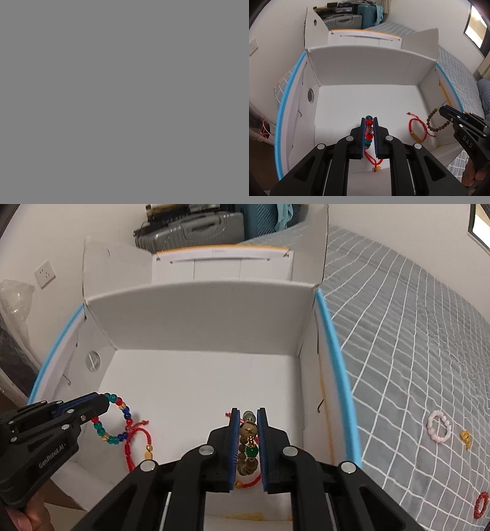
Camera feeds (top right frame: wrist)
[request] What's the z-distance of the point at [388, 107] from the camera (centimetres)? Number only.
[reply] 23.7
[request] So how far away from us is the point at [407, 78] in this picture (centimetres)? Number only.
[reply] 26.1
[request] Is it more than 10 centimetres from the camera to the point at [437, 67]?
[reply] yes
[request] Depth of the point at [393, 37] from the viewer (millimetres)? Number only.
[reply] 362
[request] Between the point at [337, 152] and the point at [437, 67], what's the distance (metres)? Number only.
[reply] 0.293
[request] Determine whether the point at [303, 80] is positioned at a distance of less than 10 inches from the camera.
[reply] yes
